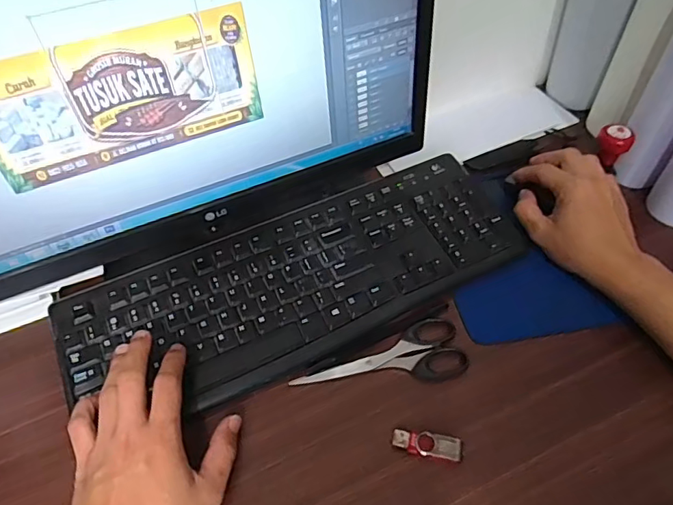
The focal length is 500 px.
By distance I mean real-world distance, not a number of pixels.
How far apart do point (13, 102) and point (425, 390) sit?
1.210 ft

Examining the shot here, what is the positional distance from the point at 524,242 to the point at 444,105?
310mm

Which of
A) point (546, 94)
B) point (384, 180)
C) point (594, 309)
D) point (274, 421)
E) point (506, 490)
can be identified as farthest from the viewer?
point (546, 94)

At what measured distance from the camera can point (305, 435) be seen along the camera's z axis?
1.328 feet

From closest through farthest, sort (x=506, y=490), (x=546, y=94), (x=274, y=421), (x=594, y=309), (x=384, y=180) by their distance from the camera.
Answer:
(x=506, y=490) < (x=274, y=421) < (x=594, y=309) < (x=384, y=180) < (x=546, y=94)

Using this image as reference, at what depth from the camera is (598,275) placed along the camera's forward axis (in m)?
0.461

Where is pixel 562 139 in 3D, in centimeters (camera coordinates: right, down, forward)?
(28.2, -14.0, 62.0)

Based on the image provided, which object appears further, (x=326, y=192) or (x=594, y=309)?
(x=326, y=192)

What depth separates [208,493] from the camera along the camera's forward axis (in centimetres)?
35.8

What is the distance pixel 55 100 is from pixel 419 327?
0.339 metres

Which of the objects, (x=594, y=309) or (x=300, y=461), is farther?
(x=594, y=309)

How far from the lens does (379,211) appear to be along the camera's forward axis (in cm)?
51.8

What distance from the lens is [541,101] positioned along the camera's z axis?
2.258ft

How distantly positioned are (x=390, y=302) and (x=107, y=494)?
26.9 centimetres

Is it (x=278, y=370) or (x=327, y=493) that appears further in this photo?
(x=278, y=370)

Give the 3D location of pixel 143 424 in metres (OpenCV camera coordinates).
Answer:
(-0.138, 0.123, 0.356)

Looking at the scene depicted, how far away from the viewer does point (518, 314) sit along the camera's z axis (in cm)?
46.8

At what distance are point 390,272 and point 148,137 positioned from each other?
0.244m

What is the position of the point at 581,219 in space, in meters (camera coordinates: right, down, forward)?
(0.229, -0.031, 0.467)

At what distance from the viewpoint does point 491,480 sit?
377mm

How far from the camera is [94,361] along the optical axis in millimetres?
425

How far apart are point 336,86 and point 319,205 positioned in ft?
0.450

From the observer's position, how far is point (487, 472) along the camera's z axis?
1.250 ft
